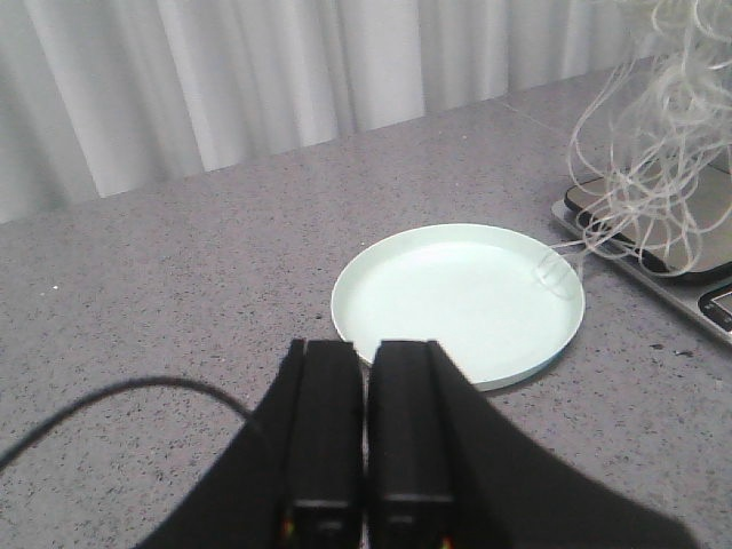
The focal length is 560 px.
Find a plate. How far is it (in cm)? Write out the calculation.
Pixel: (486, 291)
Edges: (341, 273), (576, 329)
Span in pixels = √((576 − 341)² + (329 − 273)²) = 242 px
Real span ≈ 18.3 cm
Depth = focal length × real span ÷ span in pixels = 560 × 18.3 ÷ 242 = 42.3 cm
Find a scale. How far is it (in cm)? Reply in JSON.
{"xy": [700, 294], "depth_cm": 38.1}
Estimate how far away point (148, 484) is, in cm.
33.6
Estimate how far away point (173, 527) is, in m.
0.063
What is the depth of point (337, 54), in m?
0.717
